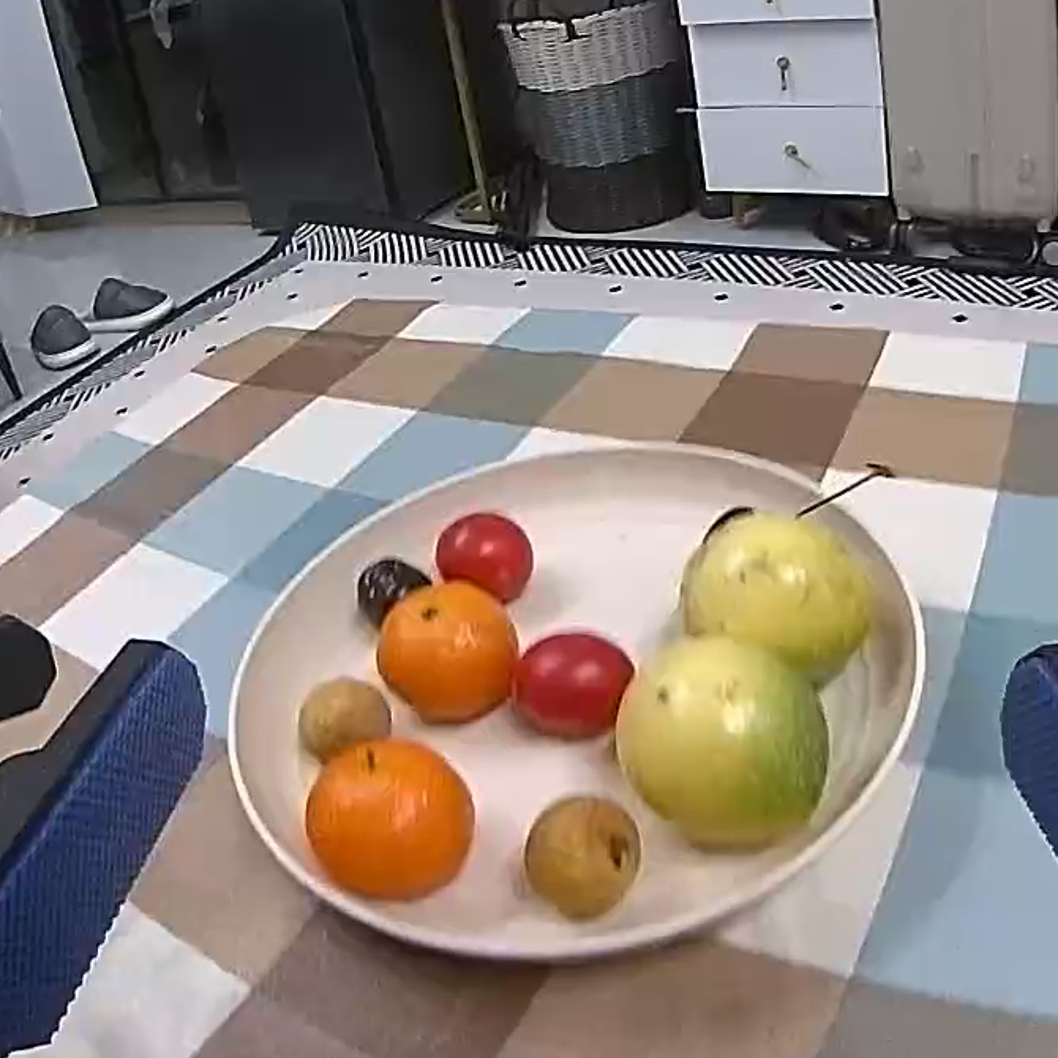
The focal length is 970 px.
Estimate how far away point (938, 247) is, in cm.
163.9
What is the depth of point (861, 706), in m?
0.25
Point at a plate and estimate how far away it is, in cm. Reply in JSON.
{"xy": [615, 523], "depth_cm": 34.2}
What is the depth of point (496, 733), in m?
0.27
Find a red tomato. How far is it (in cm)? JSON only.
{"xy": [482, 545], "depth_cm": 30.5}
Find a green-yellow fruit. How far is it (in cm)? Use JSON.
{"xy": [719, 730], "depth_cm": 20.2}
